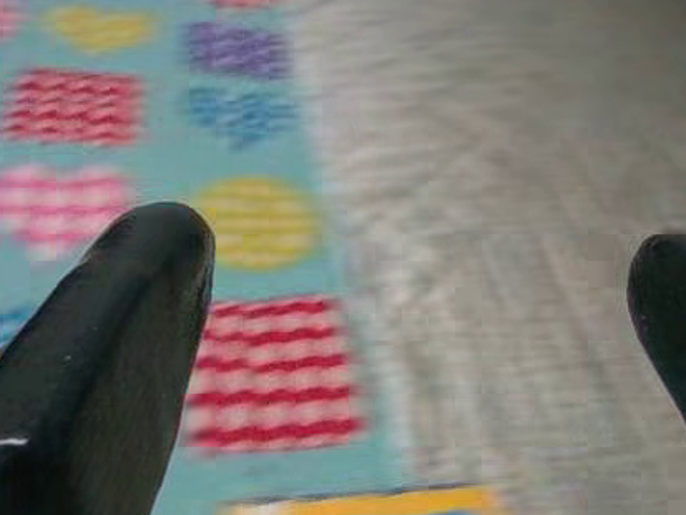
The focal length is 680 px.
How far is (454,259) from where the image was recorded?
695 millimetres

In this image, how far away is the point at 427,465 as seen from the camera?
0.518 m

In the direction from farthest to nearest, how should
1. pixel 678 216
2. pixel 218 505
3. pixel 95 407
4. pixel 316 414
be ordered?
1. pixel 678 216
2. pixel 316 414
3. pixel 218 505
4. pixel 95 407

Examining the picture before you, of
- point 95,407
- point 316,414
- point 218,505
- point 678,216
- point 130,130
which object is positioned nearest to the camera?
point 95,407

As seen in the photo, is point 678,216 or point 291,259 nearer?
point 291,259

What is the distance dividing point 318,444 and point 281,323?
0.384 ft

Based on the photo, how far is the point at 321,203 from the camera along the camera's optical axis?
71.8 cm

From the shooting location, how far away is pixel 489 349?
61.3 cm

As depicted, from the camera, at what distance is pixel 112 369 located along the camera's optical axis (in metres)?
0.068

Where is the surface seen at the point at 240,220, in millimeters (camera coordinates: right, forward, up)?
(-100, 672, 37)

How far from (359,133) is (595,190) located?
313mm

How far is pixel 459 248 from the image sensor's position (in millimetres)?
710

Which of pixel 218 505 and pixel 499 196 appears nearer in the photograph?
pixel 218 505

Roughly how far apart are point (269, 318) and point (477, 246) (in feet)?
0.825

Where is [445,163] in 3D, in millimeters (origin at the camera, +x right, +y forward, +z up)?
(129, 824, 115)

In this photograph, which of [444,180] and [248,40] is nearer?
[444,180]

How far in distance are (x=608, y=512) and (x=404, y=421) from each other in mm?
168

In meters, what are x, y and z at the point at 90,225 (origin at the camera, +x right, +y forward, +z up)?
(-0.227, 0.625, 0.030)

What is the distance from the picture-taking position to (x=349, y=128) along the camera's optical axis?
83.5cm

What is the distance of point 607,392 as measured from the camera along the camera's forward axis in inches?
23.72

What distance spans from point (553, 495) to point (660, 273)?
0.474 m

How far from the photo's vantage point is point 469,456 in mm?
530
